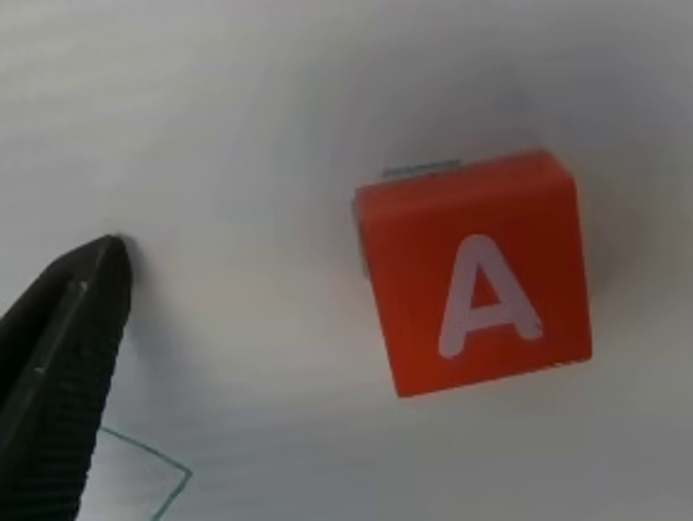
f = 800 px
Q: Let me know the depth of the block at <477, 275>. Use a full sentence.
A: The distance from the camera to the block at <477, 275> is 10.4 cm.
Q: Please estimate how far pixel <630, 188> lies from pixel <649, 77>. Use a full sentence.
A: The 3D distance between pixel <630, 188> and pixel <649, 77> comes to 1.5 cm.
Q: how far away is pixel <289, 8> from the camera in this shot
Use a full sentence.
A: The z-distance from the camera to pixel <289, 8> is 9.8 cm.
